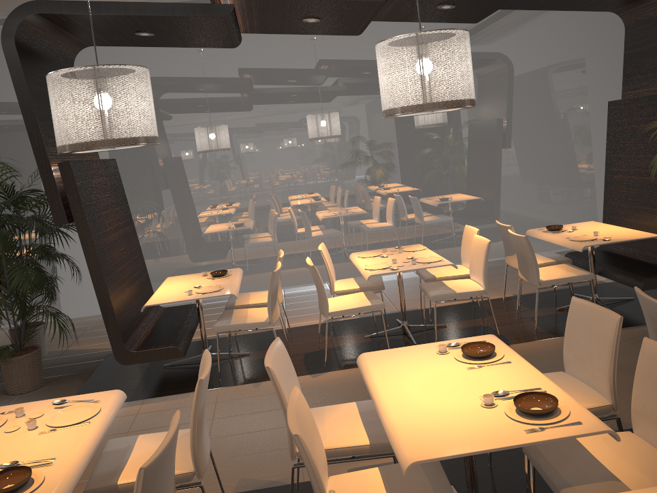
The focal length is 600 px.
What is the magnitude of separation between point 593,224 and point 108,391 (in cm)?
506

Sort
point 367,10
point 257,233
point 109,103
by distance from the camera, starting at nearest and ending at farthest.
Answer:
point 109,103 → point 367,10 → point 257,233

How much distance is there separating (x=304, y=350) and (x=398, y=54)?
2.98m

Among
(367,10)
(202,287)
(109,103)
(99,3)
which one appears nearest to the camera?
(109,103)

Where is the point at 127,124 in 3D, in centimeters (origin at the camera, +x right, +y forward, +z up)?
(-123, 362, 74)

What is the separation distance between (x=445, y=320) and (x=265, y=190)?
299 centimetres

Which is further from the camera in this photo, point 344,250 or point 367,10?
point 344,250

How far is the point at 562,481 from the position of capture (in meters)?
2.39

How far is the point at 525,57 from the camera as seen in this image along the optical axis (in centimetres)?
782

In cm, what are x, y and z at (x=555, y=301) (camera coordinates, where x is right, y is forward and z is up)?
(233, 625, -56)

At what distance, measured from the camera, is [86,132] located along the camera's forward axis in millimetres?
3544

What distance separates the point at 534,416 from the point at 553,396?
0.13 meters

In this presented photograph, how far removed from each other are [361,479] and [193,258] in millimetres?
5617

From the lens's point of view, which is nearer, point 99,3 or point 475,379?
point 475,379

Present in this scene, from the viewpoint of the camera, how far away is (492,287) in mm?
7065

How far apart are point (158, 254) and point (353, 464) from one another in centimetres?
488

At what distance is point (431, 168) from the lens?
793 cm

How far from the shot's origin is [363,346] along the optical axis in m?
5.57

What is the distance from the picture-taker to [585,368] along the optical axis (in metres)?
3.20

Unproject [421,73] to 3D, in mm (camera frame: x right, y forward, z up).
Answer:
(584, 3697, 1083)

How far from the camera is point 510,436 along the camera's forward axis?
2245 mm

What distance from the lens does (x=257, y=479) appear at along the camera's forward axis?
3.57 m

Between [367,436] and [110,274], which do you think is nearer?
[367,436]
